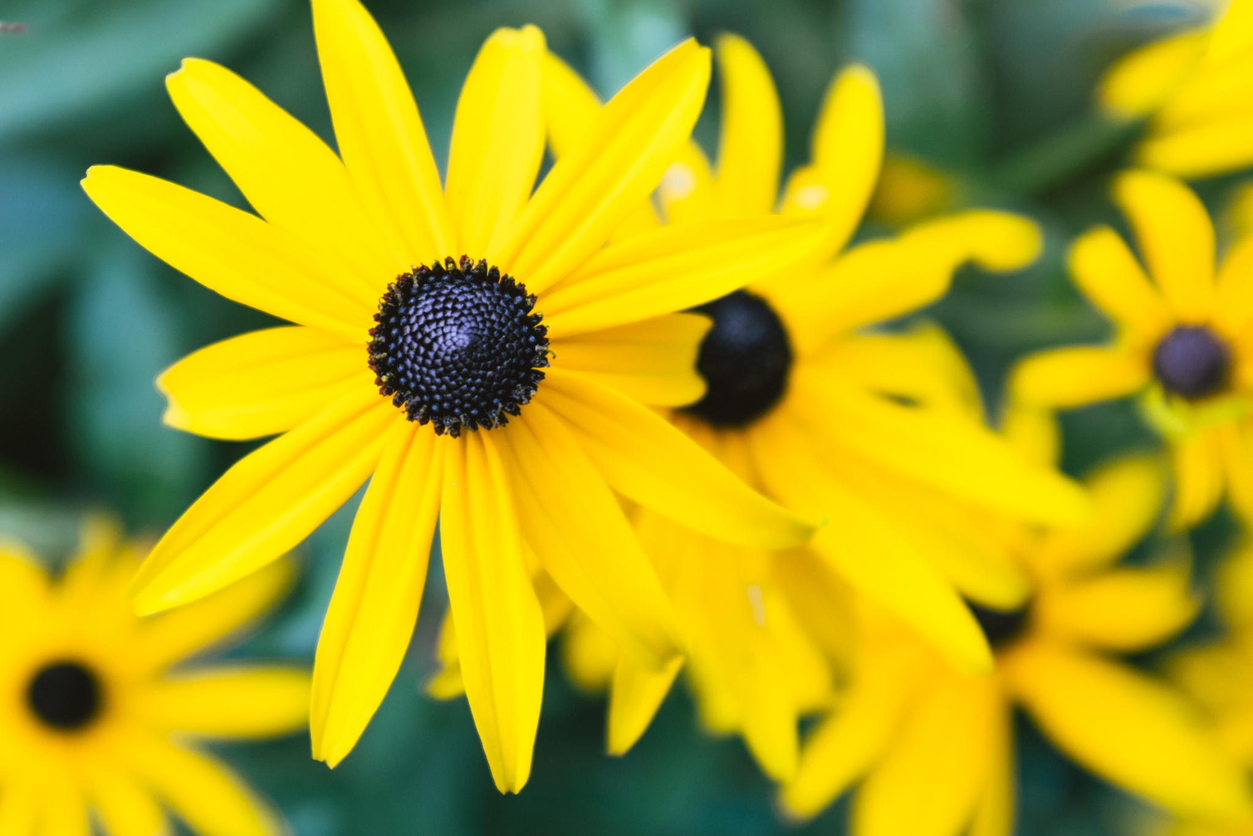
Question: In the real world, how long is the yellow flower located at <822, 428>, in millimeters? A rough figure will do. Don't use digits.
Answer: seventy-seven millimetres

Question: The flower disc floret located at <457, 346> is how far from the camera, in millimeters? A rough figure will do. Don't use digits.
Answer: one hundred forty-four millimetres

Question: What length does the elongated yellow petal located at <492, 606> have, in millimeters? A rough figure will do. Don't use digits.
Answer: thirty-three millimetres

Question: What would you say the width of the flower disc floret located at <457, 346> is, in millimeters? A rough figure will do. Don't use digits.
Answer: sixteen millimetres

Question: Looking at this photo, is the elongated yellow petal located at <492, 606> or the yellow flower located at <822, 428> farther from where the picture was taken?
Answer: the yellow flower

